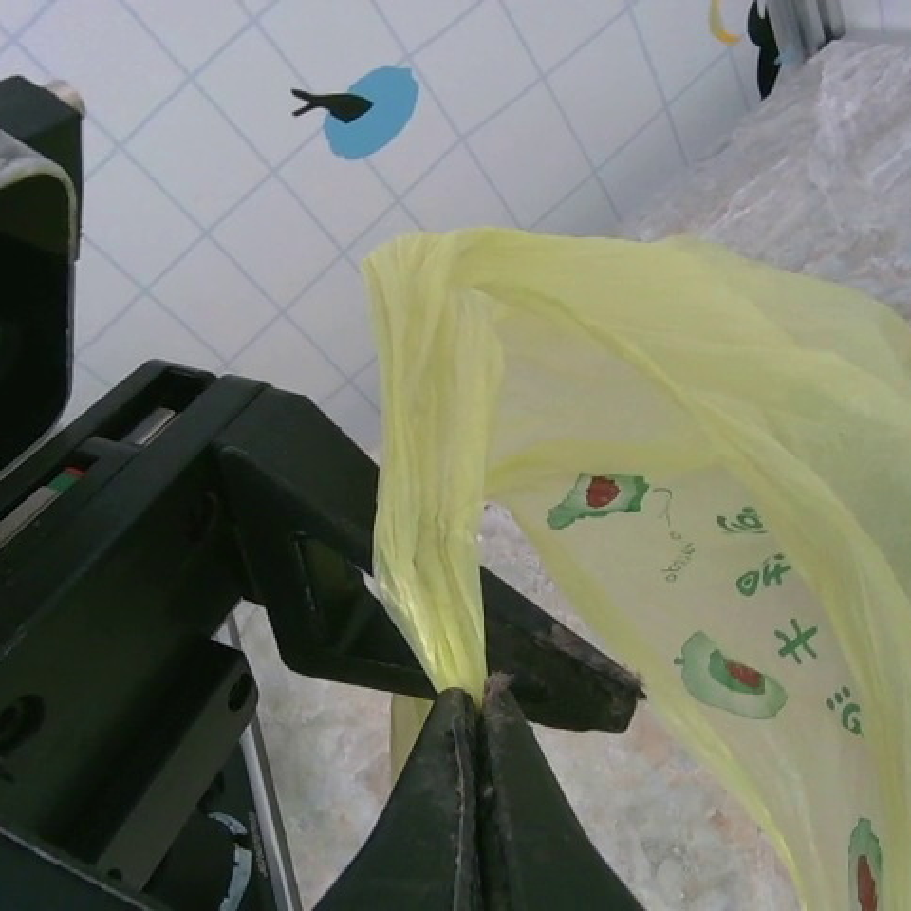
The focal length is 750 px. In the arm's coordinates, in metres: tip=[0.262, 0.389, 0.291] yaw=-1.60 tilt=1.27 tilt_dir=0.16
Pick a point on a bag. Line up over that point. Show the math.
Bag: pixel (435, 570)
Going straight down, the gripper lands: below the image
Offset right in the image ≈ -0.008 m
Offset up in the image ≈ 0.028 m
Image right, in the arm's axes = (cos(yaw), sin(yaw)) = (cos(-1.60), sin(-1.60)) = (-0.029, -1.000)
Image up, in the arm's axes = (-sin(yaw), cos(yaw)) = (1.000, -0.029)
Move = offset right × image right + offset up × image up = -0.008 × (-0.029, -1.000) + 0.028 × (1.000, -0.029) = (0.028, 0.007) m
New position = tip + move = (0.262, 0.389) + (0.028, 0.007) = (0.290, 0.396) m
Length of the move = √(0.028² + 0.007²) = 0.029 m
Lined up to begin with (within 0.02 m)? 0.029 ≥ 0.02, so no
